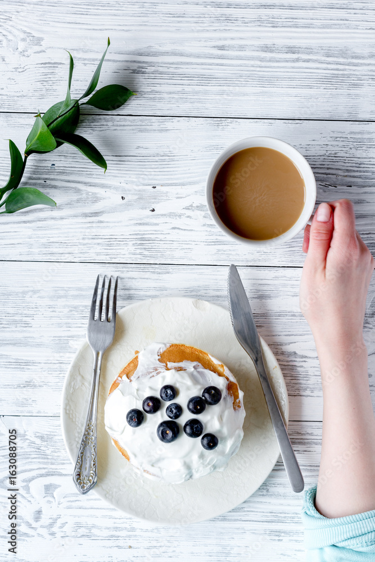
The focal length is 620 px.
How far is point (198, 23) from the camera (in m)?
0.59
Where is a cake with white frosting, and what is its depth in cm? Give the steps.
Location: (175, 413)
Opposite edges: (123, 368), (228, 460)
Span in pixels = sqrt((228 - 123)^2 + (460 - 368)^2) = 140 px
Actual span: about 11.6 cm
Distance = focal length * actual span / span in pixels = 620 * 11.6 / 140 = 51.4 cm
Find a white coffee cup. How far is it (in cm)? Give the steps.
Location: (294, 160)
Opposite edges: (219, 155), (309, 216)
Span in pixels = sqrt((309 - 219)^2 + (216 - 155)^2) = 109 px
Actual span: about 9.7 cm
Distance = focal length * actual span / span in pixels = 620 * 9.7 / 109 = 55.2 cm
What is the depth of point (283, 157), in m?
0.56
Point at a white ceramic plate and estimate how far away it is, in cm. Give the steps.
Location: (220, 345)
Opposite edges: (154, 300), (196, 521)
Span in pixels = sqrt((196 - 154)^2 + (521 - 300)^2) = 225 px
Actual span: about 20.6 cm
Distance = focal length * actual span / span in pixels = 620 * 20.6 / 225 = 56.8 cm
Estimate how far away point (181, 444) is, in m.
0.50
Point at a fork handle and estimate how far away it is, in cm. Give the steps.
Location: (89, 438)
Opposite edges: (83, 493), (98, 353)
Span in pixels = sqrt((98 - 83)^2 + (493 - 353)^2) = 141 px
Actual span: about 12.6 cm
Distance = focal length * actual span / span in pixels = 620 * 12.6 / 141 = 55.4 cm
